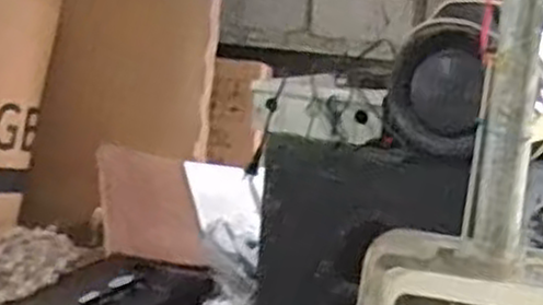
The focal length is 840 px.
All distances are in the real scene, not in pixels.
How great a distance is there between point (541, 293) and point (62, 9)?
2.044 m

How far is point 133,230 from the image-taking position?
175.5 cm

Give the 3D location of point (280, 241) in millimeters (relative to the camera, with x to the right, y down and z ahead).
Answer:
(15, 129, 1245)

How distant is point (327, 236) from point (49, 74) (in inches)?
63.65

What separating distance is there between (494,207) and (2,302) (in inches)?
41.63

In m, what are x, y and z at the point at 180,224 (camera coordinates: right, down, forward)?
(-0.189, 0.152, 1.827)

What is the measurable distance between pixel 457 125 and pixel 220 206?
94.1 centimetres

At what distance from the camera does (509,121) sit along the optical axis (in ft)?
2.798

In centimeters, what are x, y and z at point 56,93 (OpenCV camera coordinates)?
(-63.3, -17.9, 260.5)

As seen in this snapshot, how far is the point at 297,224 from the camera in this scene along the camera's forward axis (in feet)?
4.024

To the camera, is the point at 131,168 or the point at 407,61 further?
the point at 131,168

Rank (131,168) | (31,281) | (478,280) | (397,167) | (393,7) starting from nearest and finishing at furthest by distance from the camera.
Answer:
(478,280)
(397,167)
(31,281)
(131,168)
(393,7)

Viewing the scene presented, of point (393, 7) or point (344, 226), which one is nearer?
point (344, 226)

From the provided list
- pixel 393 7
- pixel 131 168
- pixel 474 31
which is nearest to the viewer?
pixel 474 31

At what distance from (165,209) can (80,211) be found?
83.8 centimetres

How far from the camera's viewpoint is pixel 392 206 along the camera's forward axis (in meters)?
1.168

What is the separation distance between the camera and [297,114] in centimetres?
126.2

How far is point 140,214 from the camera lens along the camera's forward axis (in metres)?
1.806

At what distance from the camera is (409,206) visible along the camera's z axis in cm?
115.6

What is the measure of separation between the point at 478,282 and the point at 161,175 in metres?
1.170

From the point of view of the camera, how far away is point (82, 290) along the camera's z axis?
1.637m

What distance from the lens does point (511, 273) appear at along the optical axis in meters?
0.838

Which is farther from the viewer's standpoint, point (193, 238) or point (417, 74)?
point (193, 238)
